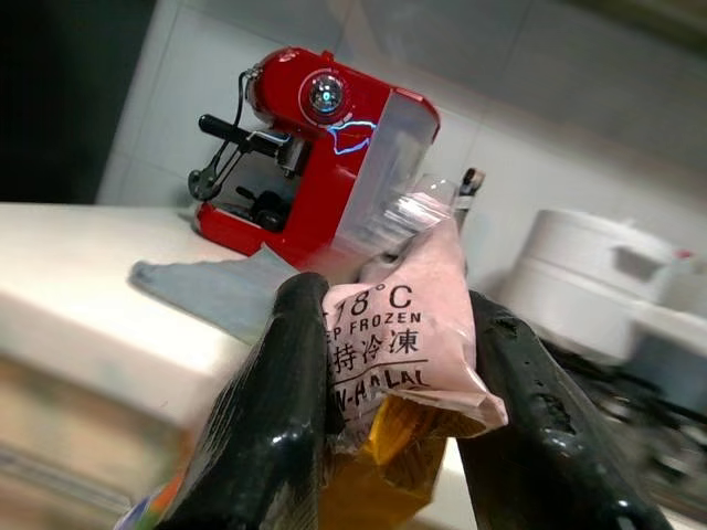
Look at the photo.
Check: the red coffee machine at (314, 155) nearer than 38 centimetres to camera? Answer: No
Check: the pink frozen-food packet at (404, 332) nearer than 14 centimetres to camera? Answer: Yes
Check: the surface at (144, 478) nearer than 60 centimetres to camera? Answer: Yes
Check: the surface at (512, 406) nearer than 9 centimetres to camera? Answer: Yes
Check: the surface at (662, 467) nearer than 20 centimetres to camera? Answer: No
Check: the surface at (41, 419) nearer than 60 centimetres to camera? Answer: Yes
